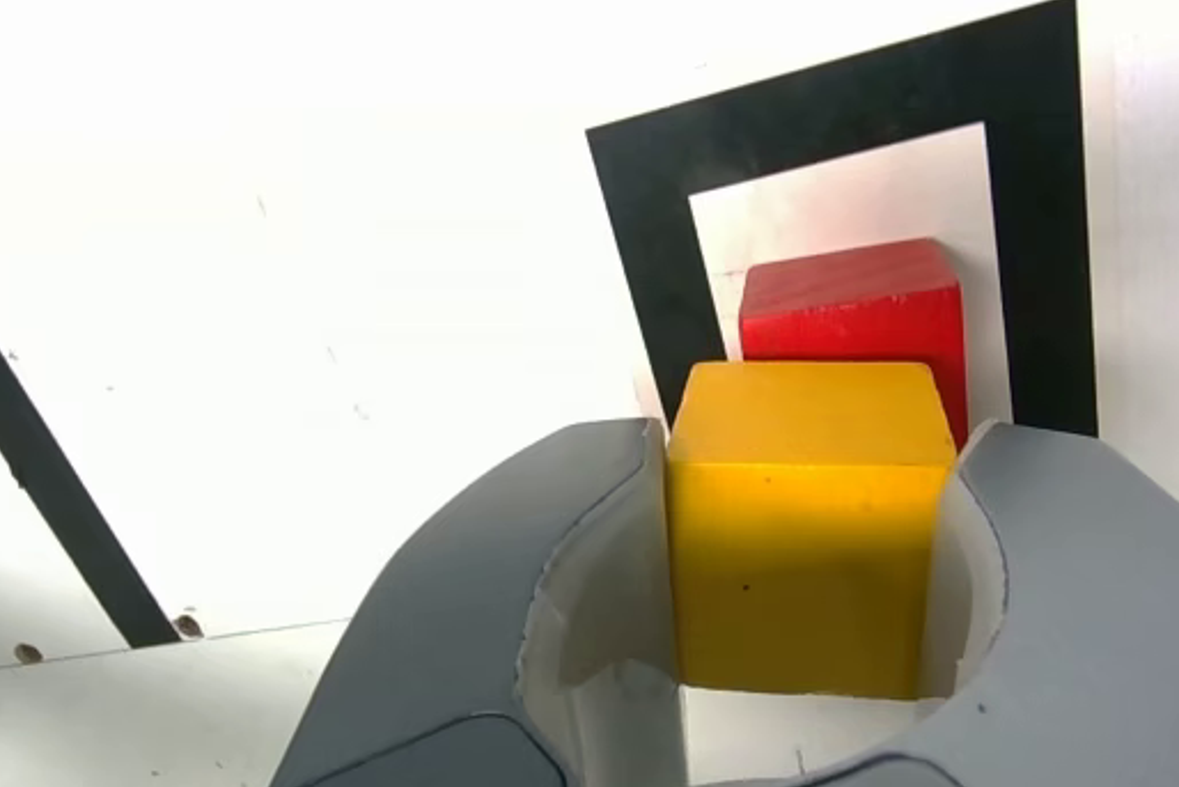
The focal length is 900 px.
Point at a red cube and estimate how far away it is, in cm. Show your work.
Location: (886, 299)
Edges: (745, 351), (962, 340)
Size in the image = sqrt((962 - 745)**2 + (351 - 340)**2) = 217 px
Physical size ~ 3.6 cm
Depth = focal length * physical size / size in the image = 900 * 3.6 / 217 = 14.9 cm
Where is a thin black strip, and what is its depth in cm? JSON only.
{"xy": [40, 466], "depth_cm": 25.3}
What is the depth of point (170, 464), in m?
0.25
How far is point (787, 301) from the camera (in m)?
0.16
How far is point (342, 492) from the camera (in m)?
0.24
